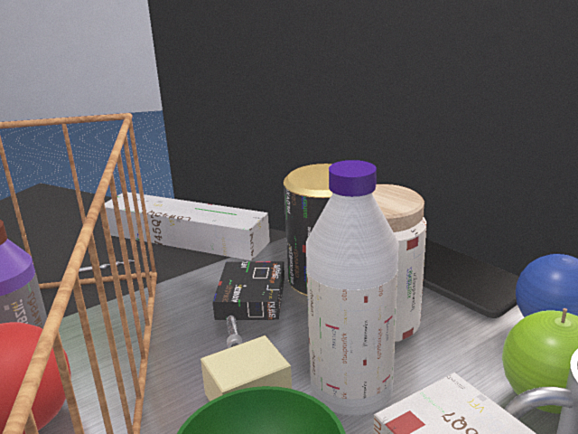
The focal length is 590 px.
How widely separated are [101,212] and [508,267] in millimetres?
689

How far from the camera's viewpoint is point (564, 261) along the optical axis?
0.467 m

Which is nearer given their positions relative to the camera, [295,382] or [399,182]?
[295,382]

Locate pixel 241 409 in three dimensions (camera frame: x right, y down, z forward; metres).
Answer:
(-0.031, 0.127, 0.396)

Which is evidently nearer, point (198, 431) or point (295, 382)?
point (198, 431)

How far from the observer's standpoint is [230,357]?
1.411 feet

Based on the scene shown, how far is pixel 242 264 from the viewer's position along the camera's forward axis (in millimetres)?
581

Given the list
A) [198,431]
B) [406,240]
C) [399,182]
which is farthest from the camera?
[399,182]

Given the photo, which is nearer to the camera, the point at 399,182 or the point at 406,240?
the point at 406,240

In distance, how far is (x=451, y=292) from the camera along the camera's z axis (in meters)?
0.541

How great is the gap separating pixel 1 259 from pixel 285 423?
24.9 centimetres

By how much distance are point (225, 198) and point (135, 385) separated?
2.256 ft

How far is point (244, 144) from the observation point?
1.033 metres

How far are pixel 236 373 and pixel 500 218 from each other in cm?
58.2

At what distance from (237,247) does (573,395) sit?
37.5 centimetres

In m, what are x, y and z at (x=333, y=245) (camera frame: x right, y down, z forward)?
(0.028, 0.018, 0.372)

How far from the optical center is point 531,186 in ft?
2.713

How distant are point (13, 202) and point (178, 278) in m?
0.166

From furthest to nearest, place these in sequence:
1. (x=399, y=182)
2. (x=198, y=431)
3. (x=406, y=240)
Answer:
(x=399, y=182) > (x=406, y=240) > (x=198, y=431)

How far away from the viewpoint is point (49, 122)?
1.732 ft

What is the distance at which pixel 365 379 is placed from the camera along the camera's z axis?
0.406 meters

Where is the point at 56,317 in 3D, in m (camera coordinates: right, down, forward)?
(-0.095, 0.041, 0.248)

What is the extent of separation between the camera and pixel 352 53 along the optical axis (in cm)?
87.5
